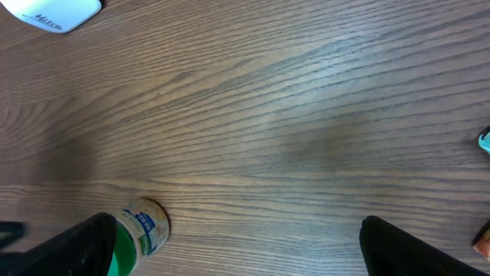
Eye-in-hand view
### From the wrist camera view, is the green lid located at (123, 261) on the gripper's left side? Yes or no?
yes

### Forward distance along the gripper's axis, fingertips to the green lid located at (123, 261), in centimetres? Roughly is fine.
9 centimetres

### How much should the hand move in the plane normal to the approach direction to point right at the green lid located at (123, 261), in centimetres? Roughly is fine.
left: 12 centimetres, down: 14 centimetres

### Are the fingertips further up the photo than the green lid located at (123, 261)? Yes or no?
yes

